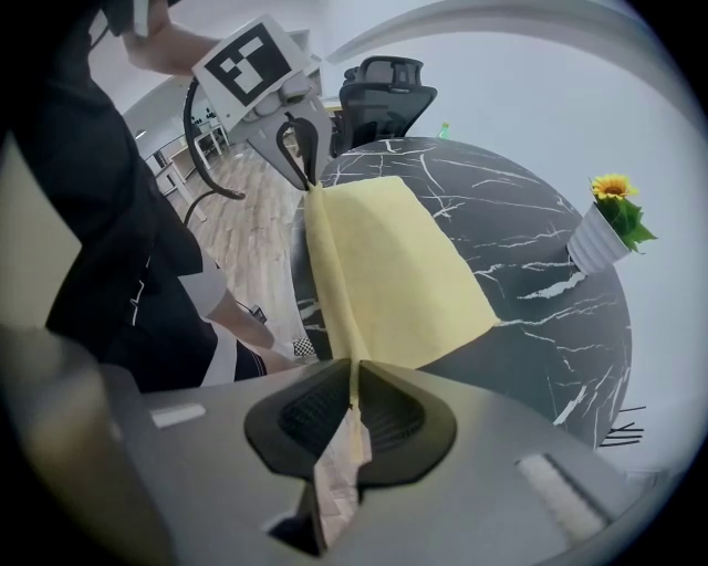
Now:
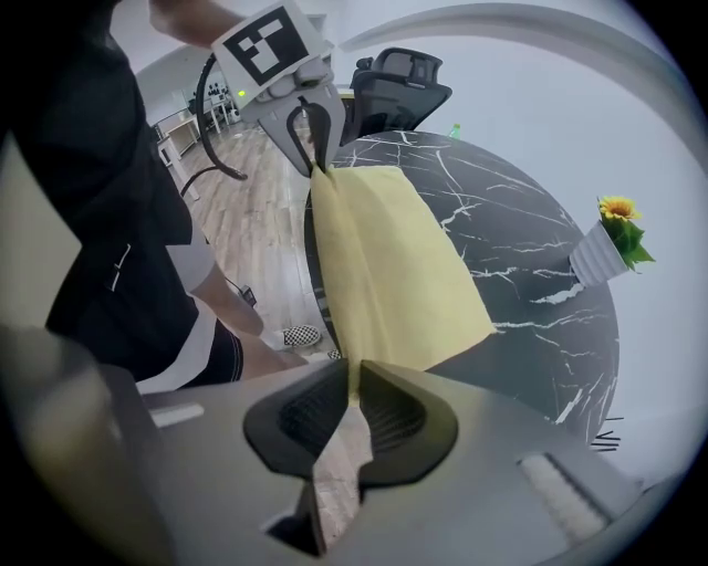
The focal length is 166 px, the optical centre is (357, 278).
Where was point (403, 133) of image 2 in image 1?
[388, 141]
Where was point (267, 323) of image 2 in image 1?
[277, 336]
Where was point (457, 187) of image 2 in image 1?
[439, 189]
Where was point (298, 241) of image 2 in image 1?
hidden
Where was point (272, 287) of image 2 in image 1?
[281, 301]
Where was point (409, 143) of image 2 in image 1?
[393, 151]
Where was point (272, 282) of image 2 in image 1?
[281, 295]
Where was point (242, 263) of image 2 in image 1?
[251, 279]
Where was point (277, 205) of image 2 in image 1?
[281, 220]
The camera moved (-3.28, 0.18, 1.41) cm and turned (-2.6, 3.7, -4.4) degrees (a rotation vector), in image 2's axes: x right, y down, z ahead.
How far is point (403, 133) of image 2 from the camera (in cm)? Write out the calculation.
Match in image 1: (388, 141)
Lens distortion: too large to triangulate
Depth ≈ 35.8 cm
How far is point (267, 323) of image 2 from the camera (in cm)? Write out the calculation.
Match in image 1: (277, 336)
Lens distortion: too large to triangulate
Depth ≈ 79.7 cm
